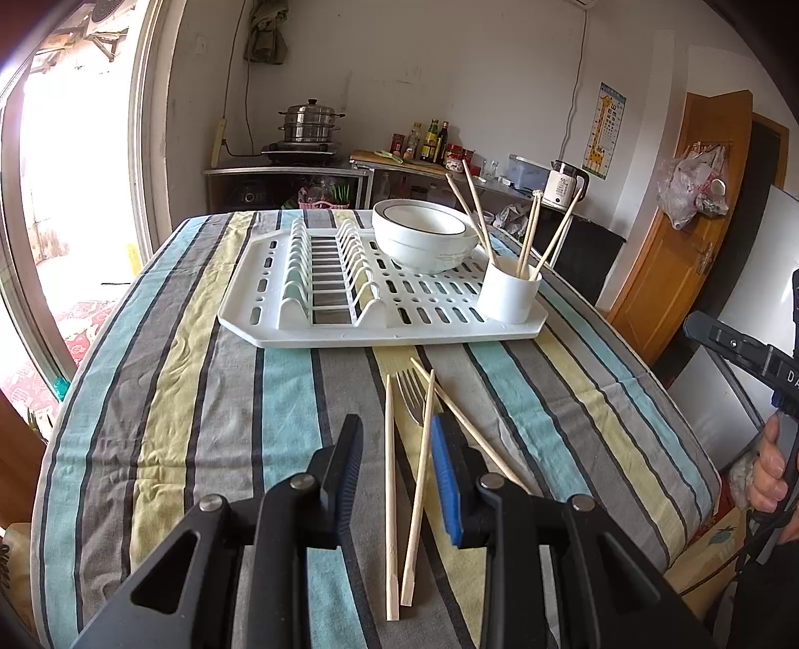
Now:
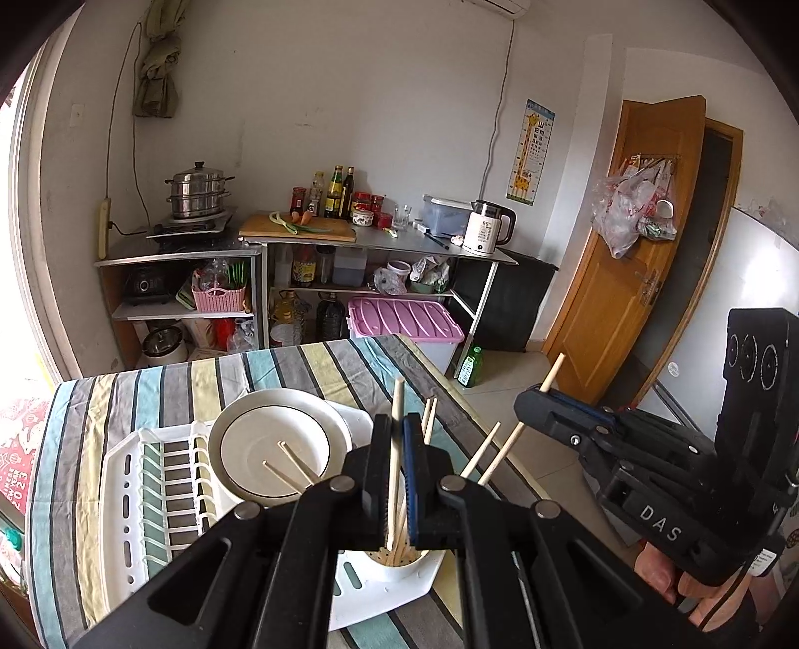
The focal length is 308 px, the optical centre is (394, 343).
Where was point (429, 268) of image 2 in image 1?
[511, 219]
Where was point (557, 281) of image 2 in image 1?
[624, 254]
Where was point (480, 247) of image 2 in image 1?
[557, 200]
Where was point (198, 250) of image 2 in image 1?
[310, 166]
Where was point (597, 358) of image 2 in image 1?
[655, 325]
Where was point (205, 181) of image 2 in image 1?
[318, 113]
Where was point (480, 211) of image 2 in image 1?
[558, 169]
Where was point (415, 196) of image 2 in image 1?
[501, 155]
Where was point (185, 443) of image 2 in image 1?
[332, 238]
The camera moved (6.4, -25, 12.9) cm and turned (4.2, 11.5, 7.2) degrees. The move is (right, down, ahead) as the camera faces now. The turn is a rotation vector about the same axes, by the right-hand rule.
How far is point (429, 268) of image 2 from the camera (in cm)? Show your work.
Match in image 1: (511, 219)
Lens distortion: too large to triangulate
Estimated depth ≈ 160.2 cm
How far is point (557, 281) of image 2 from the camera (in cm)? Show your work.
Match in image 1: (624, 254)
Lens distortion: too large to triangulate
Estimated depth ≈ 184.0 cm
